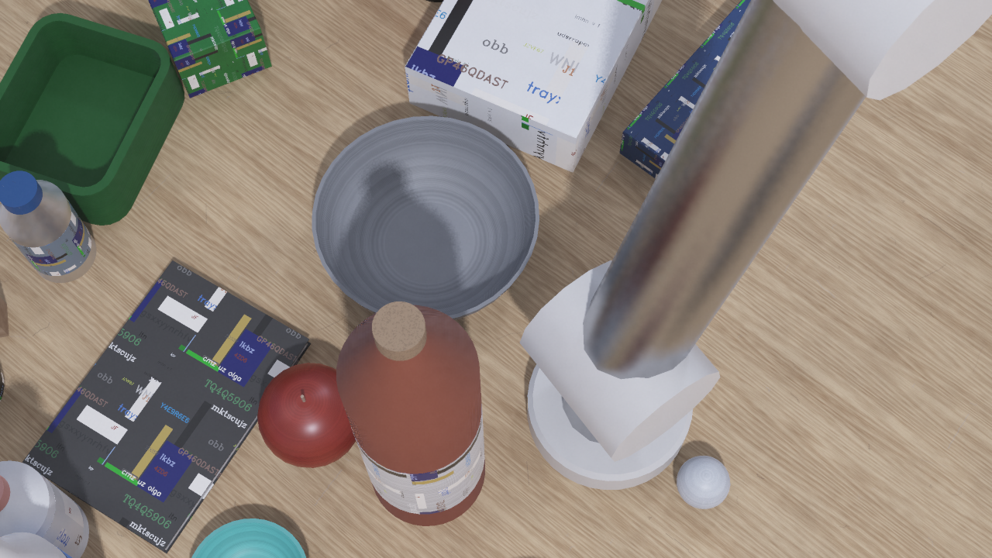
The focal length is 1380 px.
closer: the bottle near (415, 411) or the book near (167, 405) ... the bottle
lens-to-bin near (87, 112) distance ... 1181 mm
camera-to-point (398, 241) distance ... 1131 mm
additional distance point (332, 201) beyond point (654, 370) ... 209 mm
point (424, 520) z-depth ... 1027 mm
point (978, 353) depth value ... 1094 mm
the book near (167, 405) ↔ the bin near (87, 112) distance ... 280 mm
